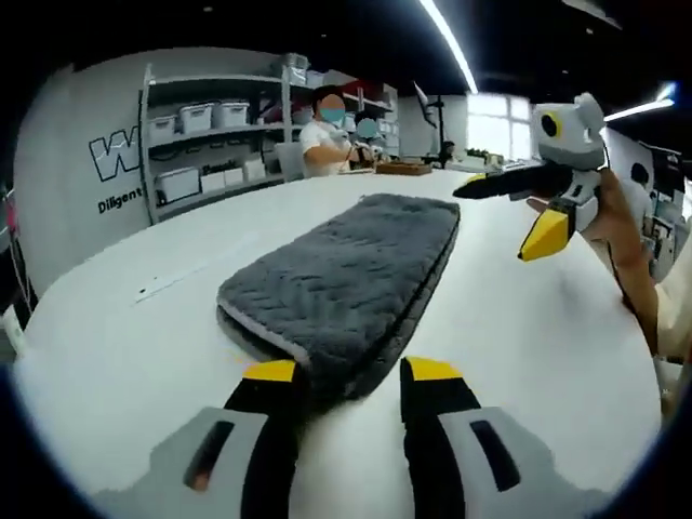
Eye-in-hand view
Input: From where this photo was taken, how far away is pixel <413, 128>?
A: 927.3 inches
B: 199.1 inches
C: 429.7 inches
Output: B
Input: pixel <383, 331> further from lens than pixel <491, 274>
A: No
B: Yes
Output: A
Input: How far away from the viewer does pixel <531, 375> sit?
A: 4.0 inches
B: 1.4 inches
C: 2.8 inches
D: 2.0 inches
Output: A
